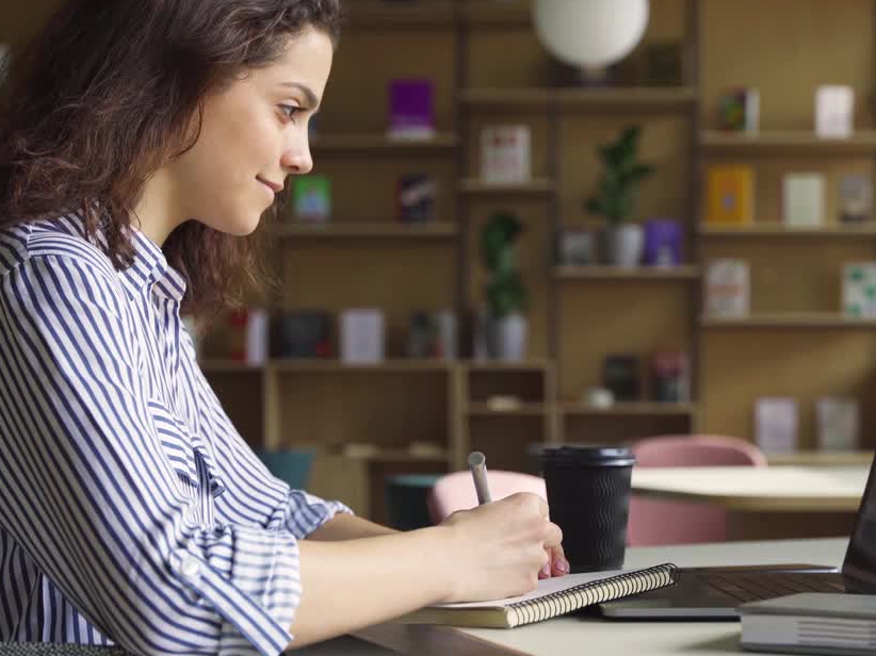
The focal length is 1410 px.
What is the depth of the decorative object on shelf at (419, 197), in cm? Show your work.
Endpoints: (416, 173), (416, 222)
True span ≈ 22.0 cm
Span in pixels = 222 − 173 = 49 px
Depth = focal length × true span / span in pixels = 1410 × 22.0 / 49 = 633.1 cm
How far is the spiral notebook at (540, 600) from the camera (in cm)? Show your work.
Endpoints: (412, 623), (671, 563)
True span ≈ 21.6 cm
Span in pixels = √((671 − 412)² + (623 − 563)²) = 266 px
Depth = focal length × true span / span in pixels = 1410 × 21.6 / 266 = 114.5 cm
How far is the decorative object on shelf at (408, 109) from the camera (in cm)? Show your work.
Endpoints: (411, 78), (412, 140)
True span ≈ 27.4 cm
Span in pixels = √((412 − 411)² + (140 − 78)²) = 62 px
Depth = focal length × true span / span in pixels = 1410 × 27.4 / 62 = 623.1 cm
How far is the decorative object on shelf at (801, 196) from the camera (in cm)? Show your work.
Endpoints: (803, 172), (803, 227)
True span ≈ 23.9 cm
Span in pixels = 227 − 172 = 55 px
Depth = focal length × true span / span in pixels = 1410 × 23.9 / 55 = 612.7 cm
